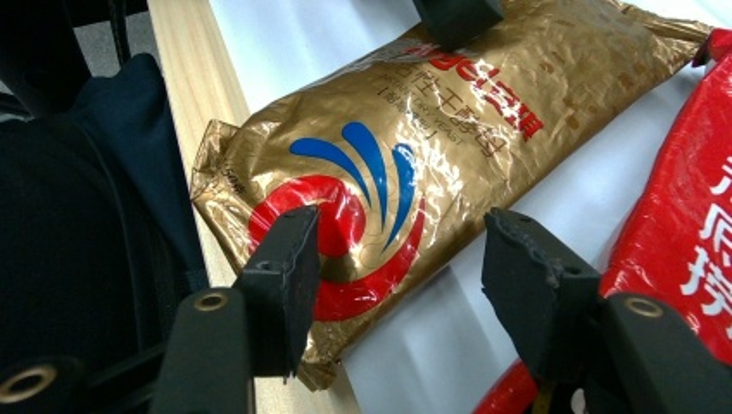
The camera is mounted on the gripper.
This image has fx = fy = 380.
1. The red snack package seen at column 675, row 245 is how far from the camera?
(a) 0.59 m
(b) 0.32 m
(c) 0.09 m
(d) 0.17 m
c
